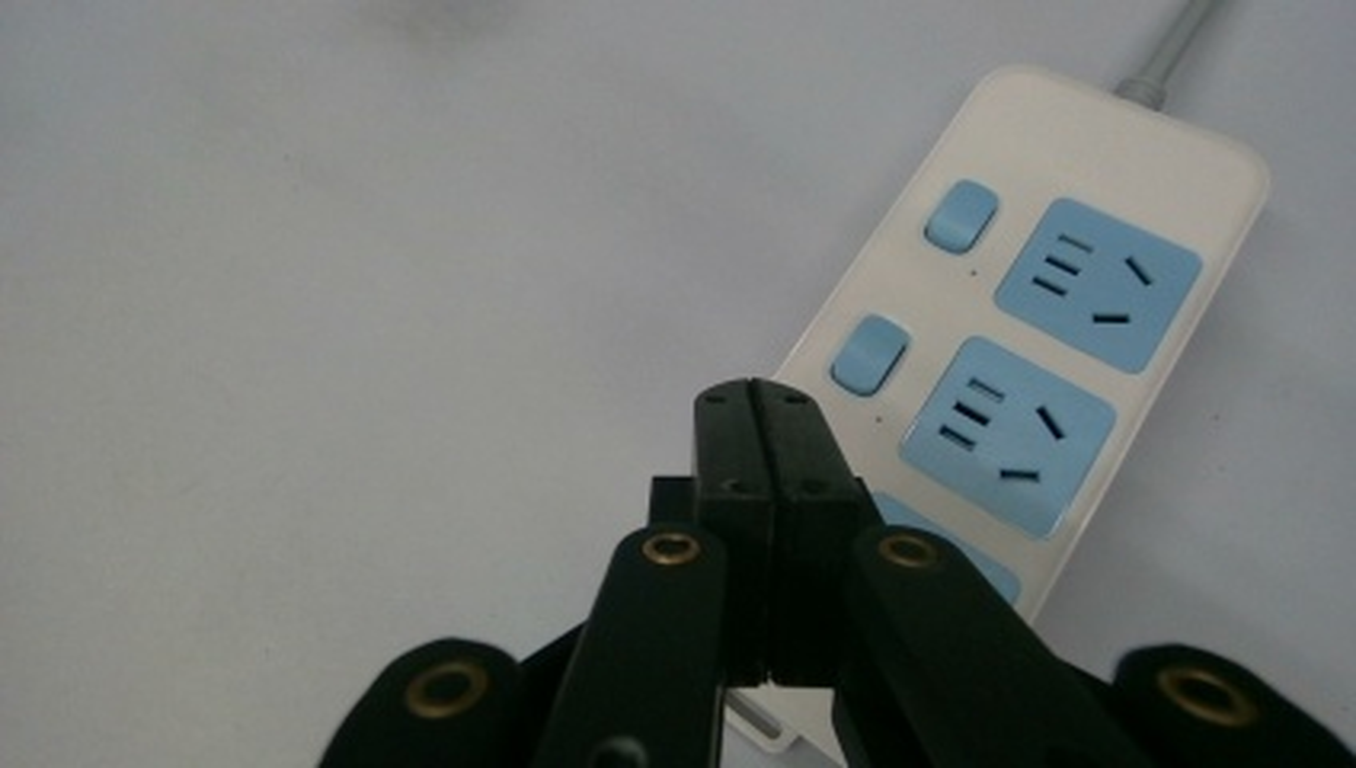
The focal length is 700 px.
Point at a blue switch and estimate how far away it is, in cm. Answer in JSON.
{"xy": [964, 216], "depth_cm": 16.0}
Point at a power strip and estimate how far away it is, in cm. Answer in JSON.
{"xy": [986, 353], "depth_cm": 14.9}
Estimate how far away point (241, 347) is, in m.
0.214
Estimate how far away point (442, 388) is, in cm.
19.9
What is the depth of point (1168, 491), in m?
0.162
